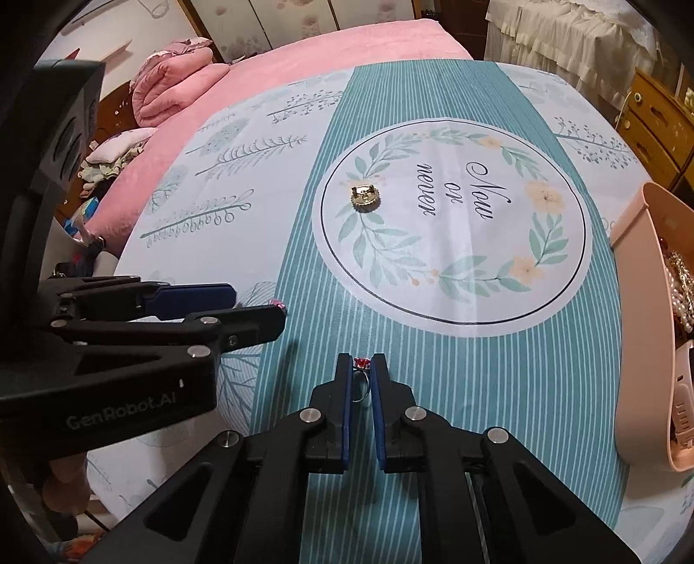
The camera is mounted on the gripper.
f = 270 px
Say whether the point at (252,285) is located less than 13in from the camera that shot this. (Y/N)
Y
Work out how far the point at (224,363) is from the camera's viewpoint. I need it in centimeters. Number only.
14.9
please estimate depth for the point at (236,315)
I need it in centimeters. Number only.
10.4
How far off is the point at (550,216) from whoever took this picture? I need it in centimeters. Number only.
13.9
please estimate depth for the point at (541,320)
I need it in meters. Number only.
0.118
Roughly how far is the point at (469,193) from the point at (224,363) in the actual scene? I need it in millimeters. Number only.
195
